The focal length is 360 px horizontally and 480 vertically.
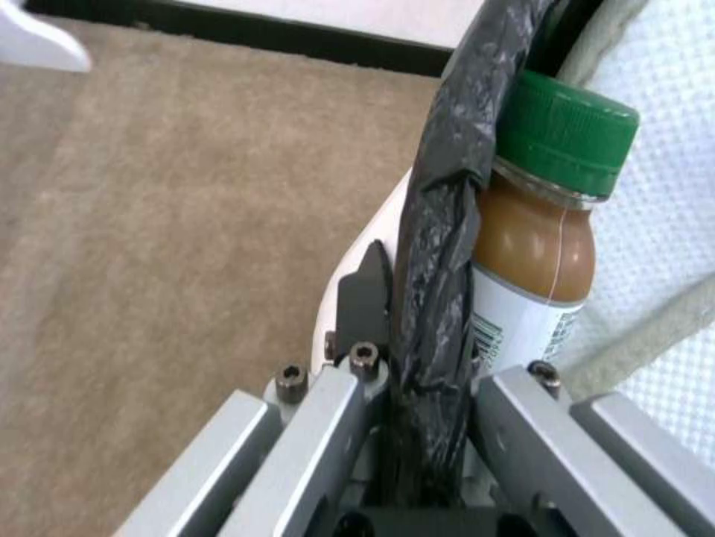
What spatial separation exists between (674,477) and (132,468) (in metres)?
0.453

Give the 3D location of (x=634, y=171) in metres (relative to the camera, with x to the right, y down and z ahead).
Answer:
(0.088, -0.024, 0.116)

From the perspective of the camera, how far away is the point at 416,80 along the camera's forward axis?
2.358ft

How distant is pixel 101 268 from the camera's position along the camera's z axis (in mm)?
462

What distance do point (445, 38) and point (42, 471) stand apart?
29.85 inches

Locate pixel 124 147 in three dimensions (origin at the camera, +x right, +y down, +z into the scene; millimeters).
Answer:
(-358, -138, 543)

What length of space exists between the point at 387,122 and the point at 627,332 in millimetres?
565

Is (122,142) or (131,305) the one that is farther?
(122,142)

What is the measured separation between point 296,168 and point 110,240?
0.883 ft

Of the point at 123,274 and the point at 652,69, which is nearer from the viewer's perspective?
the point at 652,69

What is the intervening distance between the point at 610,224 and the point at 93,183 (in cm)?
61.0

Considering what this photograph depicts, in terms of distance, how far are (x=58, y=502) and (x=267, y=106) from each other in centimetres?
49.0

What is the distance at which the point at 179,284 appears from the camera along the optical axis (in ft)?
1.537

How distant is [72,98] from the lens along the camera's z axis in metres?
0.565

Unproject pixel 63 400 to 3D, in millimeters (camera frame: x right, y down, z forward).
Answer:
(-328, 109, 396)

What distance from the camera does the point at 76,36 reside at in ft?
2.038

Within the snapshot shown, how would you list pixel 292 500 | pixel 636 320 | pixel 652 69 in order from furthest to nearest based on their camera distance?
pixel 636 320
pixel 652 69
pixel 292 500

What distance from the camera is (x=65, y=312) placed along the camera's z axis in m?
0.433

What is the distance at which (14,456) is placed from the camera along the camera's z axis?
0.371 m

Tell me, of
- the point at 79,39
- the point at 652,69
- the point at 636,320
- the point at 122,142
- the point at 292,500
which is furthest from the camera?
the point at 79,39

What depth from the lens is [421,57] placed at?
0.704 metres

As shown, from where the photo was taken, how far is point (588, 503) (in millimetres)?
62

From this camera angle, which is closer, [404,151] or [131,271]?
[131,271]
